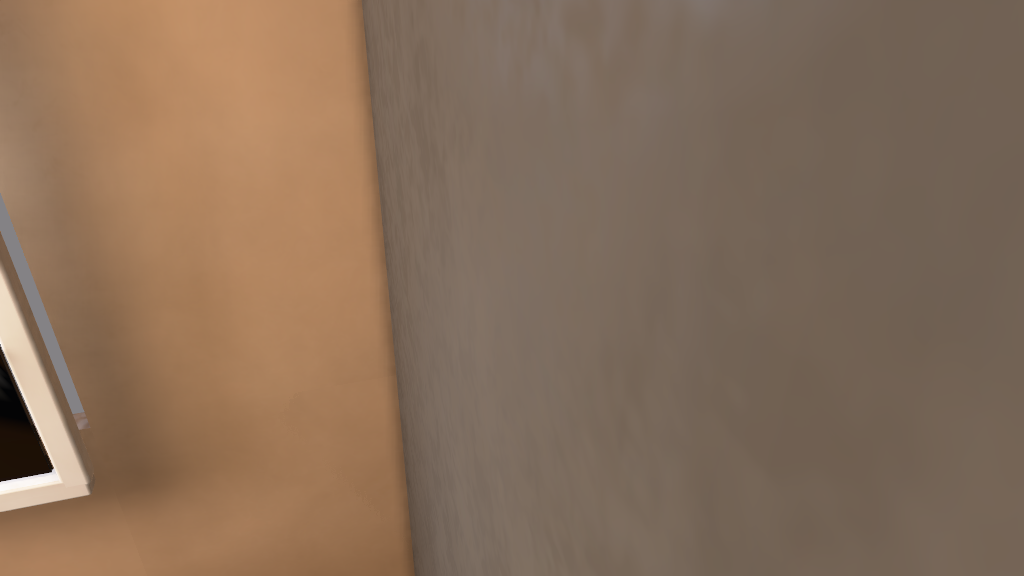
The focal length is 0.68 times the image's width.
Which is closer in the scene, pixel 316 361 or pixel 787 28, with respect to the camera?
pixel 787 28

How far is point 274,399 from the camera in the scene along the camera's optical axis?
5.237ft

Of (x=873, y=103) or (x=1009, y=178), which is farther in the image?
(x=873, y=103)

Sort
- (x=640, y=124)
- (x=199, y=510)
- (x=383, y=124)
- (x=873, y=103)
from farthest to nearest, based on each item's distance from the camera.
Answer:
(x=199, y=510) > (x=383, y=124) > (x=640, y=124) > (x=873, y=103)

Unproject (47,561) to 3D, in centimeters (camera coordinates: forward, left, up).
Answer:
(163.0, 107.4, -63.2)

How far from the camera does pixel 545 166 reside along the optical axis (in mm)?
419

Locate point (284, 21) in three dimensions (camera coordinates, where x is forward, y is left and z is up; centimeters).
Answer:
(122.6, 39.6, 46.3)

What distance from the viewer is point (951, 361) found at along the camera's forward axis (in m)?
0.163

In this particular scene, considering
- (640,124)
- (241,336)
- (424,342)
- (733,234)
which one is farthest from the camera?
(241,336)

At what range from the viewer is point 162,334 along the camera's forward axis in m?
1.441

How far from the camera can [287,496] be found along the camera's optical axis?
5.725ft

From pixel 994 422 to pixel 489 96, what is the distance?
1.376ft

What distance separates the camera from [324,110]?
1319 millimetres

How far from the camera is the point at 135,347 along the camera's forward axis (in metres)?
1.438

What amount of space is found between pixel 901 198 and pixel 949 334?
34mm

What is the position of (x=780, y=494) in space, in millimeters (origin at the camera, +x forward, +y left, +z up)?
(236, -90, -69)

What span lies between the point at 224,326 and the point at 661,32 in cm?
138.4

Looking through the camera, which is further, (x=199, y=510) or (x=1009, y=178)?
(x=199, y=510)

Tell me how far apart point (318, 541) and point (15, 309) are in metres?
0.988

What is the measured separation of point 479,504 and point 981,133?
729 mm

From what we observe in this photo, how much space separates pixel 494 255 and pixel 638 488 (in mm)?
265

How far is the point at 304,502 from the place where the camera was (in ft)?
5.808

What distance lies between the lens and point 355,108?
1334mm
